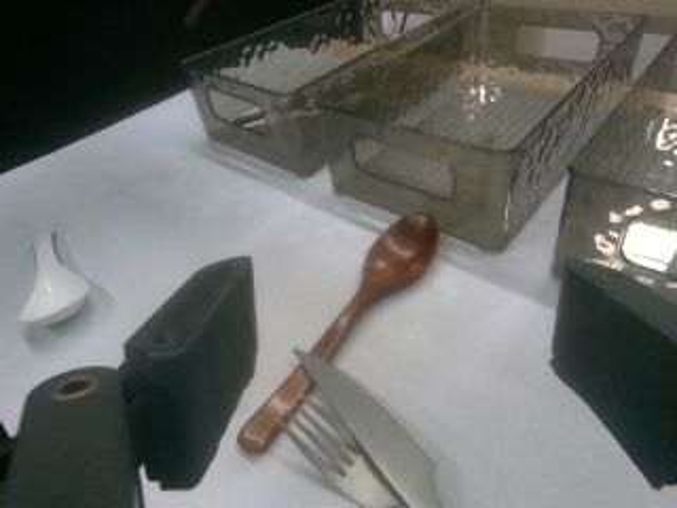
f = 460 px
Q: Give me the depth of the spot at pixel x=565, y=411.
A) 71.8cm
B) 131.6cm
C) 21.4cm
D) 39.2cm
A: C
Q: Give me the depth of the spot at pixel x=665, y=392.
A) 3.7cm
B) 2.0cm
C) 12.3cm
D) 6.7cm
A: D
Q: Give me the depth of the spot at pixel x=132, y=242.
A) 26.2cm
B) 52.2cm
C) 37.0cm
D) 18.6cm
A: C
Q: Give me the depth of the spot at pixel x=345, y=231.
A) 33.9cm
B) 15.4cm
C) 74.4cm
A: A
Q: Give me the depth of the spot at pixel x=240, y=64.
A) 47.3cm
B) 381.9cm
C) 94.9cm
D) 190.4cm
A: A
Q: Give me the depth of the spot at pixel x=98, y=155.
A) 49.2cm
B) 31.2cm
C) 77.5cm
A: A
